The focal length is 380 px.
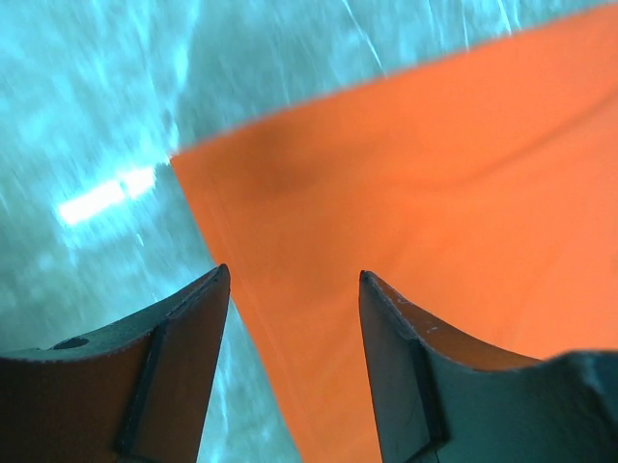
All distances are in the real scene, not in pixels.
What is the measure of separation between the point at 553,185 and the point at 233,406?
30.1 centimetres

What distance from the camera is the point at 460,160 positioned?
27.2 cm

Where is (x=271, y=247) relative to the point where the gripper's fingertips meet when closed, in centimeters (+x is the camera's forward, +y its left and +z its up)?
(9.9, 1.8, 0.9)

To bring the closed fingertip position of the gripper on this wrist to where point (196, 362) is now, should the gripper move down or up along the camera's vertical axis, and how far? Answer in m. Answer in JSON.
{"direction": "down", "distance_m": 0.019}

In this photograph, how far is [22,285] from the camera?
0.700ft

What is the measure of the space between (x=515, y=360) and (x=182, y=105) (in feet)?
0.68

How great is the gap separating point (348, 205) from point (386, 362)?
0.17 meters

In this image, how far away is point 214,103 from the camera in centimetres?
22.0

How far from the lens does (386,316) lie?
9.7 centimetres

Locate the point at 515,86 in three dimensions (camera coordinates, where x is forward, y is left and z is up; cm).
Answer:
(27.3, -15.1, 10.8)

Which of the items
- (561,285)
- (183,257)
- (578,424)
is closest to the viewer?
(578,424)

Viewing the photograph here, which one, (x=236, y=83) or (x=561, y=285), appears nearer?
(x=236, y=83)

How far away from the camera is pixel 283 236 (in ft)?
0.82

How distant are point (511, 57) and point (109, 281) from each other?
0.31 meters

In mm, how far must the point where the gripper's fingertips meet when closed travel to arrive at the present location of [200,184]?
109

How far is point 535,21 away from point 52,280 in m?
0.36

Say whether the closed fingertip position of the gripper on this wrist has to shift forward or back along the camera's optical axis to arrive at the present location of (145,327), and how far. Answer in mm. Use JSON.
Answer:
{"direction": "back", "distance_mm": 64}

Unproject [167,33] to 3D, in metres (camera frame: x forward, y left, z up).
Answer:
(0.206, 0.077, 0.111)

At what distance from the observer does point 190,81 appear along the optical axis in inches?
8.43

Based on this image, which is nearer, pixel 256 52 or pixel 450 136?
pixel 256 52

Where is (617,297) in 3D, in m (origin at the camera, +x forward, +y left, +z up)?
(0.350, -0.291, -0.060)

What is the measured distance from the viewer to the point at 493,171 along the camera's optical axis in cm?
28.3

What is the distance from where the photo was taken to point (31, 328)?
8.64 inches

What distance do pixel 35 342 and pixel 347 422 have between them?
0.22 metres

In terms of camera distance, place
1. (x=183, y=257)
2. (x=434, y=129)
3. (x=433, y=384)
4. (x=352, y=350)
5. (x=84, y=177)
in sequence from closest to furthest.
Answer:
(x=433, y=384) < (x=84, y=177) < (x=183, y=257) < (x=434, y=129) < (x=352, y=350)

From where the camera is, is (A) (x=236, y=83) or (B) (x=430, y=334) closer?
(B) (x=430, y=334)

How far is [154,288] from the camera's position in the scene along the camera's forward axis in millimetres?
234
